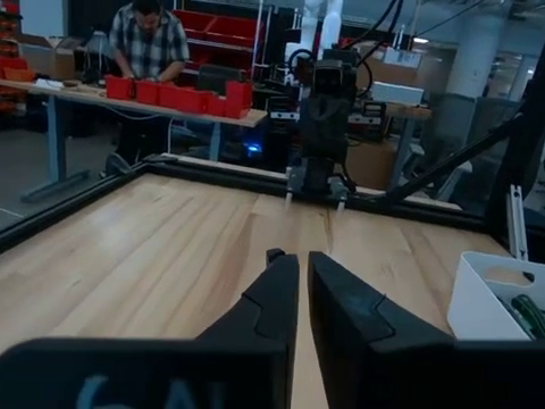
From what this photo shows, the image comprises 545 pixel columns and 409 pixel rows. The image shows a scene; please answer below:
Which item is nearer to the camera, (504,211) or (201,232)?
(201,232)

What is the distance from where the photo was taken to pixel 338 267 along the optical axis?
0.093m

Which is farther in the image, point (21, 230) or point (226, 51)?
point (226, 51)

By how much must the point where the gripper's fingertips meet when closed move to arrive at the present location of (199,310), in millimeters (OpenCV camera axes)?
(-89, 93, 280)

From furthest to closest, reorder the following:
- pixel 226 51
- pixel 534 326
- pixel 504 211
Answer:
pixel 226 51, pixel 504 211, pixel 534 326

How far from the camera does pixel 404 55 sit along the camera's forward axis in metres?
2.316

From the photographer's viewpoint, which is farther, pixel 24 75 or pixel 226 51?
pixel 226 51

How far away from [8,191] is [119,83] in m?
1.094

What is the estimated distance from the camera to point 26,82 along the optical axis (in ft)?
7.357

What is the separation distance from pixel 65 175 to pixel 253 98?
151.4 cm

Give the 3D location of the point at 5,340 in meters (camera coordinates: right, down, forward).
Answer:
(-0.230, 0.117, 0.314)

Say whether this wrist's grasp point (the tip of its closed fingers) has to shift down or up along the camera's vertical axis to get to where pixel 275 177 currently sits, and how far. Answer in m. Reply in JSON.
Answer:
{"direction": "up", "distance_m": 0.080}

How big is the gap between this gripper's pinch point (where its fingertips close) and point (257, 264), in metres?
0.393

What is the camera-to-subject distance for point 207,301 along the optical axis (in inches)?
16.00

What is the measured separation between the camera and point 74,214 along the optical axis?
1.833 feet

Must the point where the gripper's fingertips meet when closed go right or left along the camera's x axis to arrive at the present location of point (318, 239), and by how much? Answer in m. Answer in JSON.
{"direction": "right", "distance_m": 0.064}

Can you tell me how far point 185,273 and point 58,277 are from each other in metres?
0.138

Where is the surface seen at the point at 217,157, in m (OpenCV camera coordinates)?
(-0.374, -0.321, 2.517)

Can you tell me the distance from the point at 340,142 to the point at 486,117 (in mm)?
1774

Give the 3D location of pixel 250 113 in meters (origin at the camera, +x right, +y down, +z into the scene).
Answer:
(-0.139, -0.576, 2.328)

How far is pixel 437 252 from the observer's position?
62.2 centimetres

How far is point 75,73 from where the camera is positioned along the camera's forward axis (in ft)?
8.509

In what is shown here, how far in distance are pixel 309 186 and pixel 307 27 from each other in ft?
5.368

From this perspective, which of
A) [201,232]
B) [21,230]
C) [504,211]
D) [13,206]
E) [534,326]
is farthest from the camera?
[13,206]

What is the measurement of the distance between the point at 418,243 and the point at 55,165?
268.8 centimetres

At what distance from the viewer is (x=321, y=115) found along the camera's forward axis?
1.925 feet

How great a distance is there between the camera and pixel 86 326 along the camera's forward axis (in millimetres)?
343
